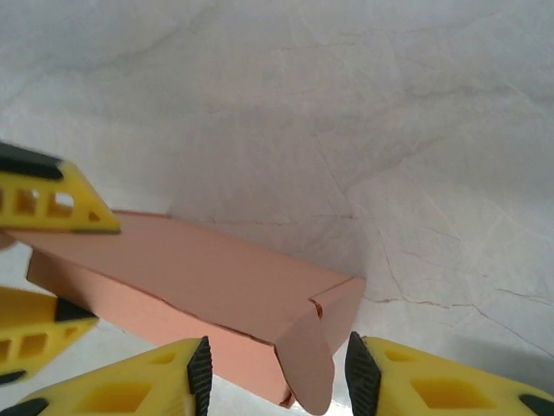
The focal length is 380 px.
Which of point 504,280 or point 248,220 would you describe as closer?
point 504,280

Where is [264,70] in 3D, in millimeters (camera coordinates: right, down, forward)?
(-9, -96, 266)

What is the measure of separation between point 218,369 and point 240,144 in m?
0.167

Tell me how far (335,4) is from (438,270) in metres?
0.181

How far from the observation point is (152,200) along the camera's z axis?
0.952 ft

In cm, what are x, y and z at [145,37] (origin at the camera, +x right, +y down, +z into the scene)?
(-10.6, -13.8, 30.6)

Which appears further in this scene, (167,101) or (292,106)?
(167,101)

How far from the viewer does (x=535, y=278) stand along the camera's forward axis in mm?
199

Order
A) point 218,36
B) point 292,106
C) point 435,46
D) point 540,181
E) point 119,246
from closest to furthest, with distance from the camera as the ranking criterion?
point 119,246 < point 540,181 < point 435,46 < point 292,106 < point 218,36

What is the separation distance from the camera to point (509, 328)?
0.201 meters

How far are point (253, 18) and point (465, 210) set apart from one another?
0.193 metres

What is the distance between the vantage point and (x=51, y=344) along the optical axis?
162 millimetres

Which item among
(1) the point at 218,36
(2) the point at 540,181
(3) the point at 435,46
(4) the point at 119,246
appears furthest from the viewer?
(1) the point at 218,36

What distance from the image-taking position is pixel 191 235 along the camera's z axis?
235 millimetres

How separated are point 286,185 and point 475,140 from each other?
0.375ft

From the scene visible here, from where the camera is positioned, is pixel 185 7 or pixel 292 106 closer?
pixel 292 106

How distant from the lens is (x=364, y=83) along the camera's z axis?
0.240 metres

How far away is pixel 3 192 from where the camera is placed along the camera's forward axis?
0.142m

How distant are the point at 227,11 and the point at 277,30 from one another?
4.6 centimetres

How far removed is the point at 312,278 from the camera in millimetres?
199

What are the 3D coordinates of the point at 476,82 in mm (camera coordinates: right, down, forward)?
(114, -71, 217)

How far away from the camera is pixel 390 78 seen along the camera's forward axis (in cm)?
23.4

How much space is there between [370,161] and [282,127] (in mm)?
64
